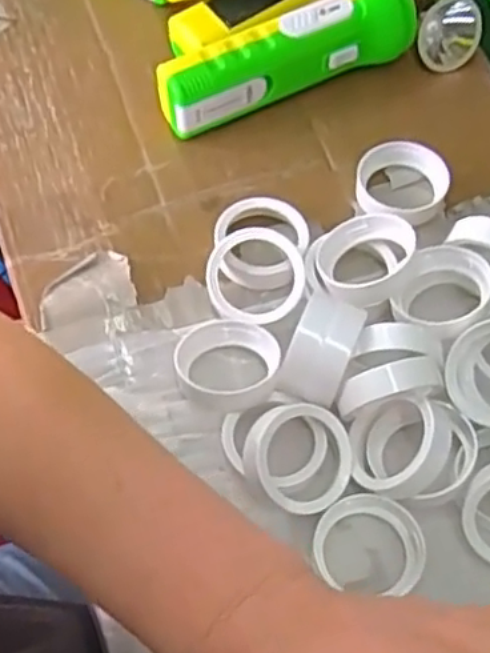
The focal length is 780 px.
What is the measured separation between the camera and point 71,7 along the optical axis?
1.762 ft

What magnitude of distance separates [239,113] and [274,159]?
34 millimetres

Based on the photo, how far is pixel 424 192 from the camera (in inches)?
18.54

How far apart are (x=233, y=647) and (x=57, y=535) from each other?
76 mm

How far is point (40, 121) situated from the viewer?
49.2 centimetres

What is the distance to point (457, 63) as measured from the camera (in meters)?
0.508

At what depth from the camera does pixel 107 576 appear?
0.262 metres

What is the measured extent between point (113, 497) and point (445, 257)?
231 millimetres

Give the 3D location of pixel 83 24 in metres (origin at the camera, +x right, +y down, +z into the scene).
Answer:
(-0.102, -0.188, 0.529)

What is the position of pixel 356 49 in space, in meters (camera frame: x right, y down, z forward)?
(0.066, -0.159, 0.479)

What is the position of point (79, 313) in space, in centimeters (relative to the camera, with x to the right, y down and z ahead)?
(-8.8, -0.5, 42.6)

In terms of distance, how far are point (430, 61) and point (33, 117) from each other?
0.247 metres

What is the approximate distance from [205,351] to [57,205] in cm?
13.0

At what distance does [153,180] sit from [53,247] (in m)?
0.072

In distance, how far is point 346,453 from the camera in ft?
1.224

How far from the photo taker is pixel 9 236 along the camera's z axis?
17.93 inches

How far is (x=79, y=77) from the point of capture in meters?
0.509

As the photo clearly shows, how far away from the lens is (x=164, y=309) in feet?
1.412
